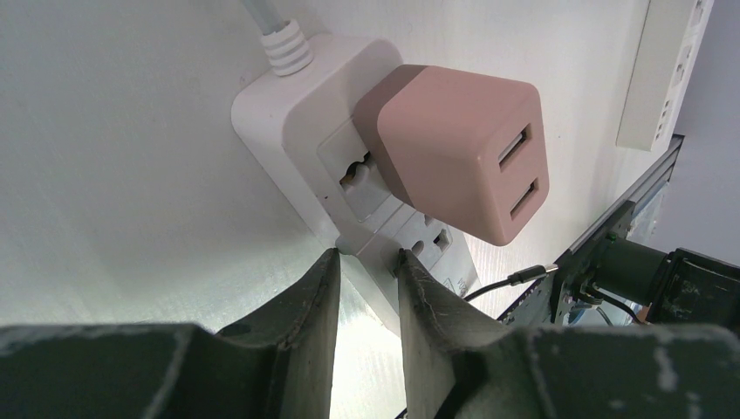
In the real scene, the spot at pixel (330, 254) and the spot at pixel (352, 364) are separated by 10 cm, point to point.
The z-distance from the camera to the spot at pixel (30, 268) is 10 cm.
The distance between the lens and the spot at pixel (614, 23) is 29 cm.
Of the pair the spot at pixel (330, 254) and the spot at pixel (352, 364), the one farther out is the spot at pixel (352, 364).
For the spot at pixel (150, 285) versus the spot at pixel (380, 368), the deeper object is the spot at pixel (380, 368).
From where the picture was taken, the spot at pixel (129, 204) is about 11 cm away.
